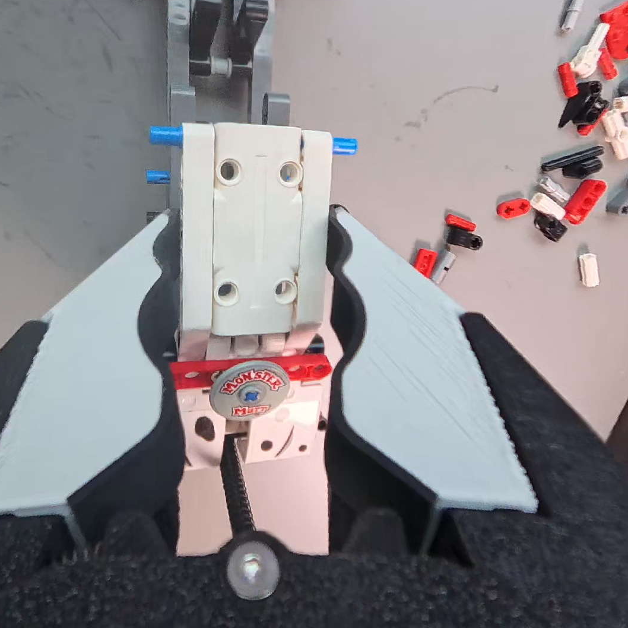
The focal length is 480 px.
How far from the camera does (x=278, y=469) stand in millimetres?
264

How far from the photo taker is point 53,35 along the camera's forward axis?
16.0 centimetres

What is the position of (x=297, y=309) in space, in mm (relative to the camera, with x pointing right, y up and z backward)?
(-6, 2, -136)

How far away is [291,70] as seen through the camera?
0.19 metres

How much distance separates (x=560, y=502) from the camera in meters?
0.07

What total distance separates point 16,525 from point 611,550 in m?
0.07

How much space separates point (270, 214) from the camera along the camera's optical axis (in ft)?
0.41

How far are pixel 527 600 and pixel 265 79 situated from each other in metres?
0.16

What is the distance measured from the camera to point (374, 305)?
0.324 ft

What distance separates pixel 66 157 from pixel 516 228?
0.21 m

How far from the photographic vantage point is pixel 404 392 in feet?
0.27

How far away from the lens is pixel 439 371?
3.40 inches

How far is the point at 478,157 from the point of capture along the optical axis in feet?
0.76

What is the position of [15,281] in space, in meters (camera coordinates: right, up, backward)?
(-0.128, 0.014, -0.189)

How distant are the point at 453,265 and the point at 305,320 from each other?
0.415ft

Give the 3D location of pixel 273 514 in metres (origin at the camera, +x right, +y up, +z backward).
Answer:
(-0.025, -0.107, -0.274)
